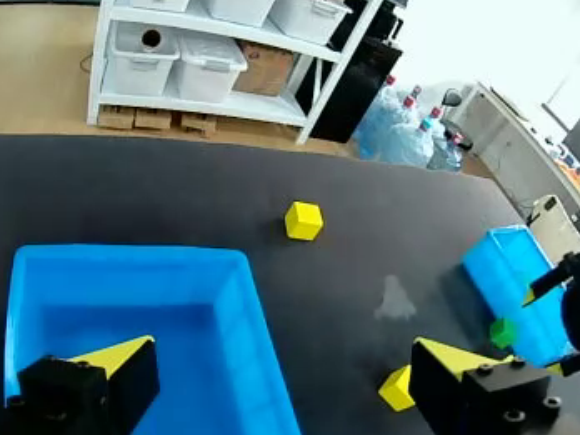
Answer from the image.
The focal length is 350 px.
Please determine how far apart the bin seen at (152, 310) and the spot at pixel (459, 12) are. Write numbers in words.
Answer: Two hundred eighty-three centimetres.
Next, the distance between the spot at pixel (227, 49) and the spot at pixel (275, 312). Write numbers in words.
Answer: One hundred forty-five centimetres.
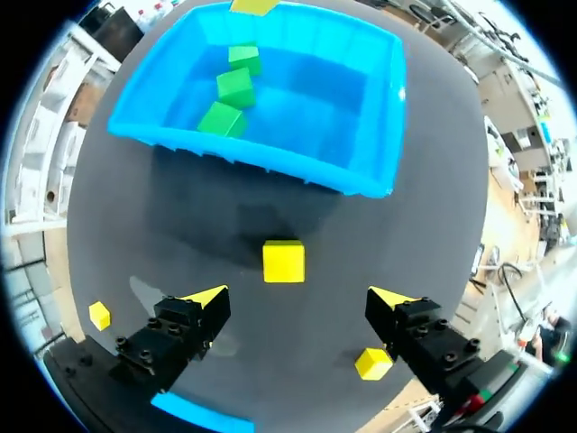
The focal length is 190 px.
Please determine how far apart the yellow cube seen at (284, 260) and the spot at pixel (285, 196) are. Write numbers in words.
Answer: Six centimetres.
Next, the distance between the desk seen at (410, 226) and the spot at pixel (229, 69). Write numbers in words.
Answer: Twenty-seven centimetres.
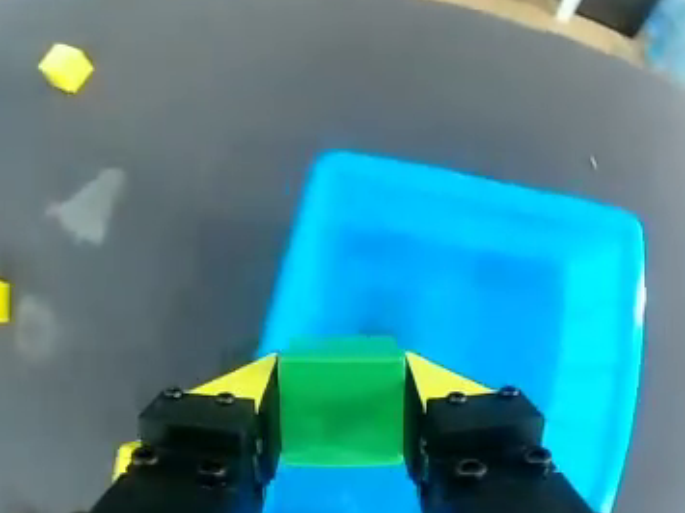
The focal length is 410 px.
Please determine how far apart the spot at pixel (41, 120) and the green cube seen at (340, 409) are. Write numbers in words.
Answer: Thirty-six centimetres.
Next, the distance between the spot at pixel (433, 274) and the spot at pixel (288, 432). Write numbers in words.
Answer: Fifteen centimetres.
